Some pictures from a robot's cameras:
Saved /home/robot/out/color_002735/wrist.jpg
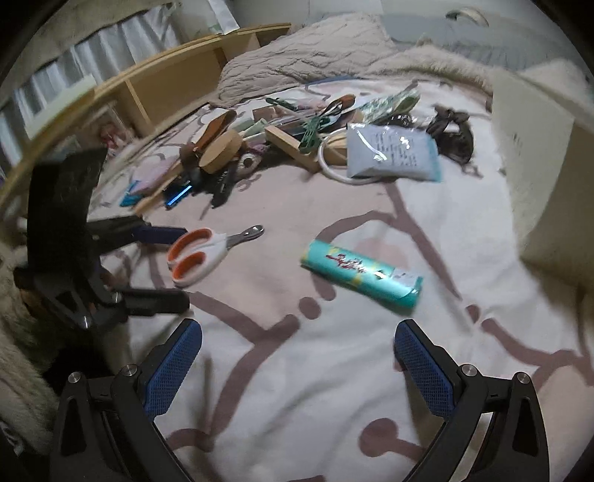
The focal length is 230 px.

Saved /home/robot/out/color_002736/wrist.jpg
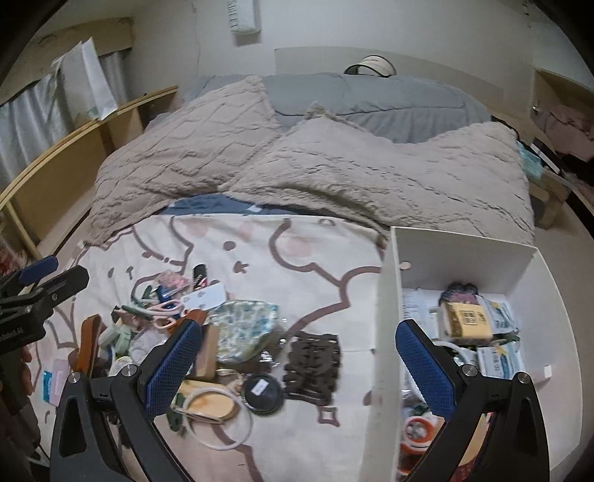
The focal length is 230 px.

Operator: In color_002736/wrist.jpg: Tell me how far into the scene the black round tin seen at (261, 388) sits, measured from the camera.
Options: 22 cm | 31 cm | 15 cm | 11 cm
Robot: 22 cm
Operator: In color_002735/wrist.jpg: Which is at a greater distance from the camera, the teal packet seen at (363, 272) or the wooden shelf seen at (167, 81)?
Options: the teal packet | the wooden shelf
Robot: the wooden shelf
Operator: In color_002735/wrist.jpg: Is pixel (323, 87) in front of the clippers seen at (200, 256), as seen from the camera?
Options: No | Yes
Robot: No
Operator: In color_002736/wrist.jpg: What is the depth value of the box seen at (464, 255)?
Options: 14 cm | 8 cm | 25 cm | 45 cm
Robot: 25 cm
